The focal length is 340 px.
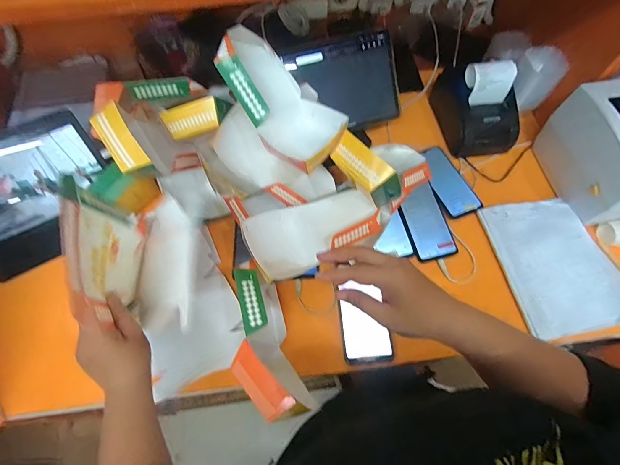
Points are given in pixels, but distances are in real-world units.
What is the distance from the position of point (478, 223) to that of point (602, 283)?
0.684 ft

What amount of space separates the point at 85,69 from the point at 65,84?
60 mm

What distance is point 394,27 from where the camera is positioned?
83.8 cm

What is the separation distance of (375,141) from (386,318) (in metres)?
0.507

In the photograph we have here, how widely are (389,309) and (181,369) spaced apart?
0.372m

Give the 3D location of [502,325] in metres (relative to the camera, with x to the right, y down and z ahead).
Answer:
(0.202, 0.097, 0.355)

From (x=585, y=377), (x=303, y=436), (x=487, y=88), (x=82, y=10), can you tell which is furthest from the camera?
(x=487, y=88)

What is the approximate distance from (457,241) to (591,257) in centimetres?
21.8

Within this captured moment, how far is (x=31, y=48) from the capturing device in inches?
30.58

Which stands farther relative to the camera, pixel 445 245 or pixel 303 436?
pixel 445 245

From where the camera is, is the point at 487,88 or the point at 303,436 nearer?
the point at 303,436

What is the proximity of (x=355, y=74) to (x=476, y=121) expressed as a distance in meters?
0.253

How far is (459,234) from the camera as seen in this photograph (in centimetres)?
63.1

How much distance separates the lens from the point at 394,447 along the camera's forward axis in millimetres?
502

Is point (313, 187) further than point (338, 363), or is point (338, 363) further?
point (313, 187)

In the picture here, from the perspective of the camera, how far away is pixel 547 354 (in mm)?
333

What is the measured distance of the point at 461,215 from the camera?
64.7 cm

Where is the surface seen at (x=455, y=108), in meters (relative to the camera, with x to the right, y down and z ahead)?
(0.294, -0.252, 0.685)

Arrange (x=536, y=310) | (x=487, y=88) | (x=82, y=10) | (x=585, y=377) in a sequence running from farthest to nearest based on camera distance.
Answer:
1. (x=487, y=88)
2. (x=536, y=310)
3. (x=82, y=10)
4. (x=585, y=377)

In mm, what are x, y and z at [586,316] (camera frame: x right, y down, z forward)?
(444, 135, 543)

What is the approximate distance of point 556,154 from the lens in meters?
0.646

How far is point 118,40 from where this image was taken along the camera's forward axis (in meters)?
0.835

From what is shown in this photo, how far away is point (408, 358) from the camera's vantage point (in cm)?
53.5
